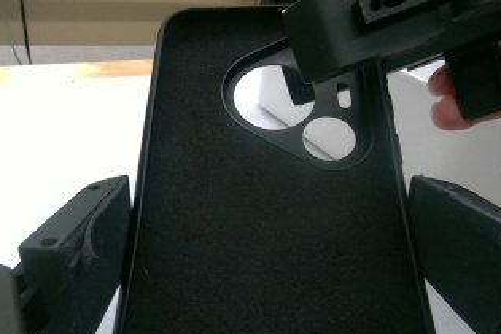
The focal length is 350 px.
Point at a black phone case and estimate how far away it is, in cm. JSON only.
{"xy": [275, 295], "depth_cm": 8.0}
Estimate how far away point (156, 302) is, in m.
0.079
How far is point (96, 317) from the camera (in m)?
0.072
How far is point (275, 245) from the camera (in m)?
0.086
